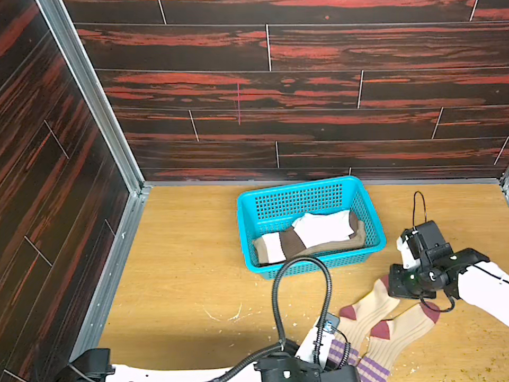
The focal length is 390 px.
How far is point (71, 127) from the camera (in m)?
0.930
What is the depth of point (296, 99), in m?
1.007
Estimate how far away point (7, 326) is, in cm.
73.0
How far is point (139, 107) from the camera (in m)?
1.032
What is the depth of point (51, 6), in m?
0.815
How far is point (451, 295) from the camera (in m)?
0.643
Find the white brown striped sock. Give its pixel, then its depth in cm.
(317, 228), 105.1 cm
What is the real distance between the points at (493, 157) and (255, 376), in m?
1.022
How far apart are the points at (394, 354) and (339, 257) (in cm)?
25.6
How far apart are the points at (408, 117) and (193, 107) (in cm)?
57.8
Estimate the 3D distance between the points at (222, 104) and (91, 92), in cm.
32.2
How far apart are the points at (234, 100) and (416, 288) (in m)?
0.649
